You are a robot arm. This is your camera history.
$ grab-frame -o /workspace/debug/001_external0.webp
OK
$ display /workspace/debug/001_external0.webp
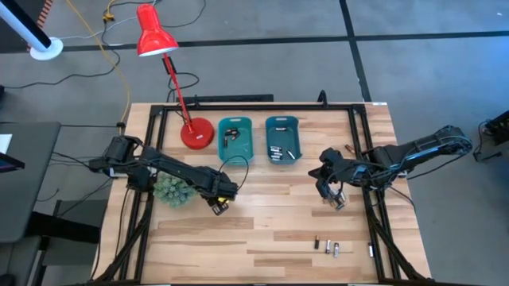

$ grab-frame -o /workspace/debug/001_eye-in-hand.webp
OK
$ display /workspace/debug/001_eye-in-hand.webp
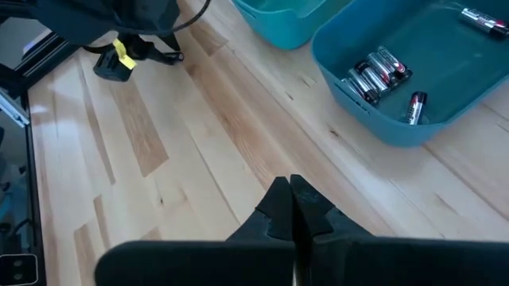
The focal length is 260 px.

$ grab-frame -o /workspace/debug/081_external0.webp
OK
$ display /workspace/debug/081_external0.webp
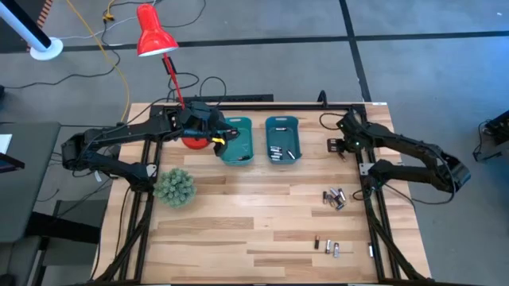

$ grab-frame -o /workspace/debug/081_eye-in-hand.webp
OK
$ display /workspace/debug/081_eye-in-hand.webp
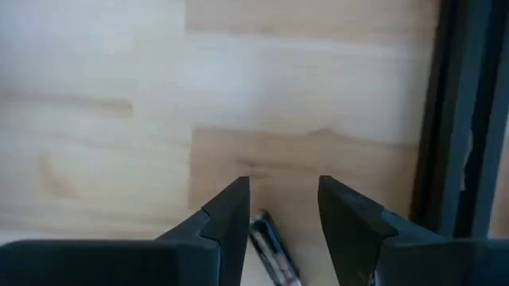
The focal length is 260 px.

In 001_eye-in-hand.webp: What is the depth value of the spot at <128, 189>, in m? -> Roughly 0.361 metres
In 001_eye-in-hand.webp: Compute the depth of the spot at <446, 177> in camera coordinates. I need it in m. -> Roughly 0.238 metres
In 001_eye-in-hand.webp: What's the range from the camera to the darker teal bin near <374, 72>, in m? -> Roughly 0.290 metres
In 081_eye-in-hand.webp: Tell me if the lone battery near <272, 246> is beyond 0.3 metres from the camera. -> No
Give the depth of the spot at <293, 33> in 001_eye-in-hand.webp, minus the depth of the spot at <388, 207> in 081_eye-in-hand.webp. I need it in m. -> 0.200 metres
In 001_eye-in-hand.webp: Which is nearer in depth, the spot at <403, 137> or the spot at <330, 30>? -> The spot at <403, 137>
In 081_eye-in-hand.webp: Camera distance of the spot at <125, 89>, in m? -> Roughly 0.127 metres
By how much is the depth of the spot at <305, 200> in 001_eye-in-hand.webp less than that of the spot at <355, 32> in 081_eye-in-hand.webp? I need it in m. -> 0.034 metres
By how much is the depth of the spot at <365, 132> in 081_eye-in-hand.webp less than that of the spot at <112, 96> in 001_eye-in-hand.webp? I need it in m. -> 0.342 metres
